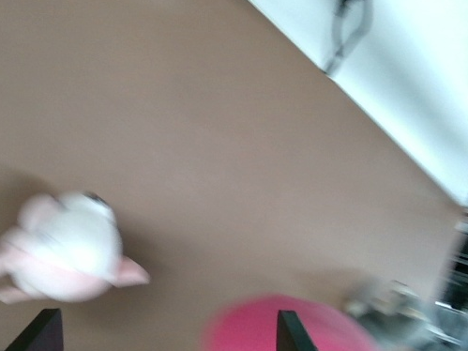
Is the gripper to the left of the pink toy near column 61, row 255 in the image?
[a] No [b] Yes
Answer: a
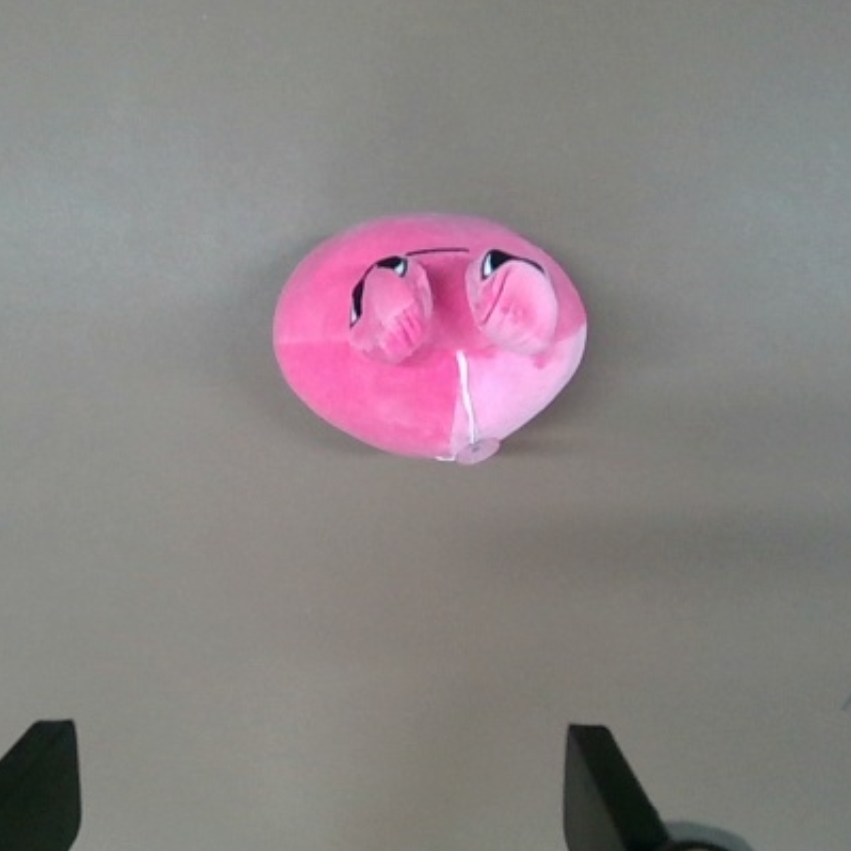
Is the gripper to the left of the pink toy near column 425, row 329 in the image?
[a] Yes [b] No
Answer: a
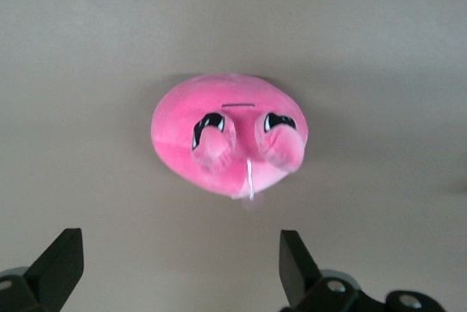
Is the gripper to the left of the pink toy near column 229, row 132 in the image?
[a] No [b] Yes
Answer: b
